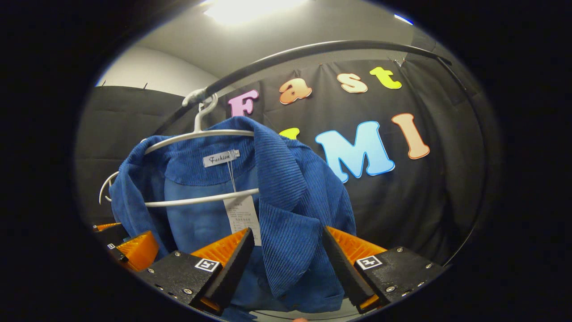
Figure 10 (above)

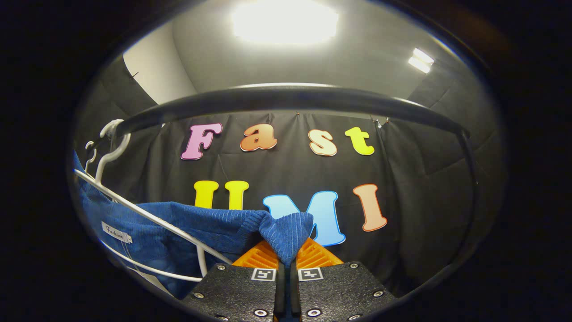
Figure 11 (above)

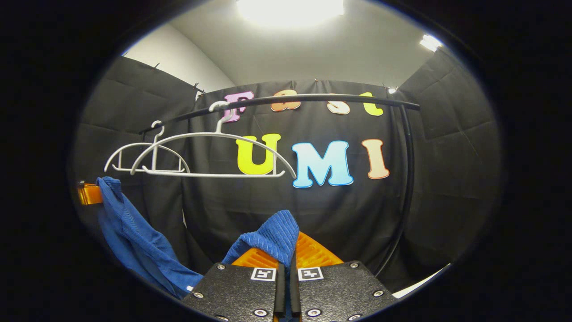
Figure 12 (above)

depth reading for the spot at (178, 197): 81 cm
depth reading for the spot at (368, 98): 23 cm
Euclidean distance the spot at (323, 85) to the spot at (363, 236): 129 cm
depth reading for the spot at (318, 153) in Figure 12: 84 cm
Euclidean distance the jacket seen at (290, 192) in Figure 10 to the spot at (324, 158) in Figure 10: 57 cm
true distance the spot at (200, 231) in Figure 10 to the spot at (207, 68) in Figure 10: 249 cm
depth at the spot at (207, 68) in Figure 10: 147 cm
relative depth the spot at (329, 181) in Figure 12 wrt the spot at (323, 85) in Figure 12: -19 cm
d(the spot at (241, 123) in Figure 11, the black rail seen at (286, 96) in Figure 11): 96 cm
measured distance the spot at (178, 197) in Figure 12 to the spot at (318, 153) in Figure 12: 105 cm
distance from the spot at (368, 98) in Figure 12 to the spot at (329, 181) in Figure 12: 62 cm
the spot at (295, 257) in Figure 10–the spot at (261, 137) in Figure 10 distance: 17 cm
